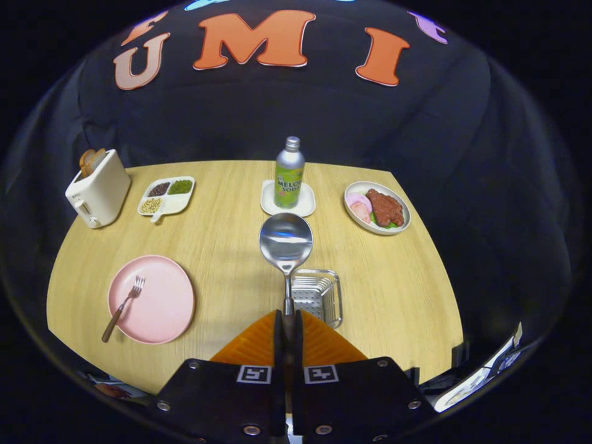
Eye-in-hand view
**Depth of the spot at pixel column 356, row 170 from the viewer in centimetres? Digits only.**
67.9

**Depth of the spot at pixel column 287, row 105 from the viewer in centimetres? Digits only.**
55.9

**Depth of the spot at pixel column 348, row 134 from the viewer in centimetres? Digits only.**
65.2

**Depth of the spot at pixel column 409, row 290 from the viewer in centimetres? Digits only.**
36.9

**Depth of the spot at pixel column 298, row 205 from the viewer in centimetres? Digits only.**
51.2

